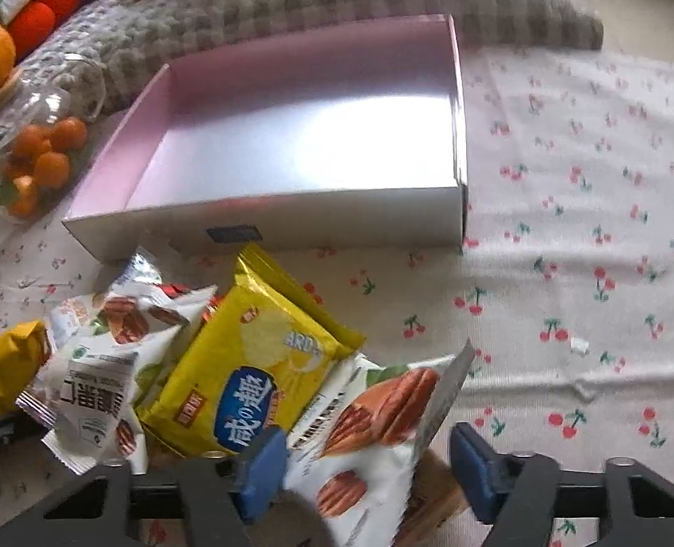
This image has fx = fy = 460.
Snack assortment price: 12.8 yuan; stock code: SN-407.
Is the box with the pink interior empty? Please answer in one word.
Yes
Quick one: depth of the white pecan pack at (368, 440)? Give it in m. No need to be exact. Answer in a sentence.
The distance from the camera to the white pecan pack at (368, 440) comes out to 0.15 metres.
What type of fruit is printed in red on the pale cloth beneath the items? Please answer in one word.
Cherries
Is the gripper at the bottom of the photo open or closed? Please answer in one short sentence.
The gripper is open.
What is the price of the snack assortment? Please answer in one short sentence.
The snack assortment costs 12.8 yuan.
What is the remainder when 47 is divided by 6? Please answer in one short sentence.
The remainder is 5.
